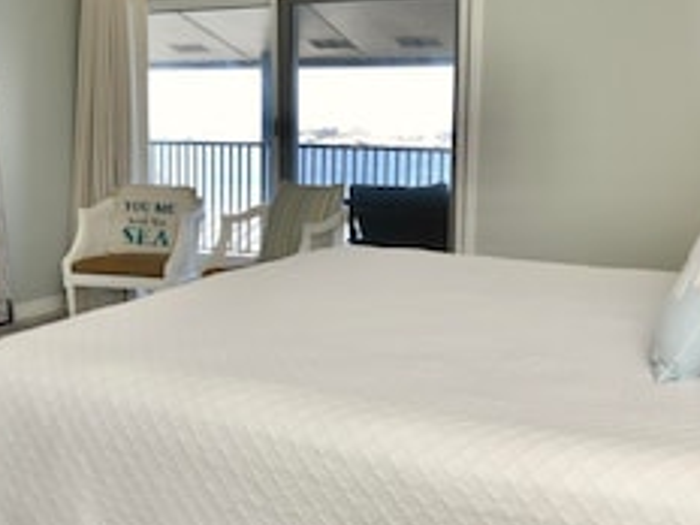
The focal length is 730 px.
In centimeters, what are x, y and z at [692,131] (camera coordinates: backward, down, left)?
(-340, -64, -166)

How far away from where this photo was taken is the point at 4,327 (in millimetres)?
4373

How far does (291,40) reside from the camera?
432 cm

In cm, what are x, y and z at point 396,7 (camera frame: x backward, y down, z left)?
(-445, -157, -31)

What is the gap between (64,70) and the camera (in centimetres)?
474

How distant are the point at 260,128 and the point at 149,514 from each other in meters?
3.55

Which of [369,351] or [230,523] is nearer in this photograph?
[230,523]

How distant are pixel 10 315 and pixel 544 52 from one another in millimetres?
3349

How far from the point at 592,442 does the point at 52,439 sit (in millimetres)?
961

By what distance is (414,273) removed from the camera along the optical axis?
2481 mm

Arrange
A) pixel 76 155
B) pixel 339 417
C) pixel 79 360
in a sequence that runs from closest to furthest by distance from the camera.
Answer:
pixel 339 417 < pixel 79 360 < pixel 76 155

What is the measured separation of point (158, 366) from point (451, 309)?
34.3 inches

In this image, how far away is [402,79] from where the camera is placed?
15.9 feet

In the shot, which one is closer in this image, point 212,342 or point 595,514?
point 595,514

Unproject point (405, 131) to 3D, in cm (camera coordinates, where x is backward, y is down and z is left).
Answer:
(-501, -91, -41)

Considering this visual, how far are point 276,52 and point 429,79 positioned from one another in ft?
3.48

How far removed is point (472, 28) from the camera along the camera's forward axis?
3759 mm

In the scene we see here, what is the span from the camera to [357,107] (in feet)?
16.1

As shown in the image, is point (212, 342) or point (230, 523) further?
point (212, 342)

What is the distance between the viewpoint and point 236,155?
6065mm

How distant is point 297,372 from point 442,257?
143 centimetres

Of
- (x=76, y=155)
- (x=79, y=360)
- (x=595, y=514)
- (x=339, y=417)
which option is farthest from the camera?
(x=76, y=155)

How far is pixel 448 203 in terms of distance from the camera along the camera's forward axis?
4144 millimetres
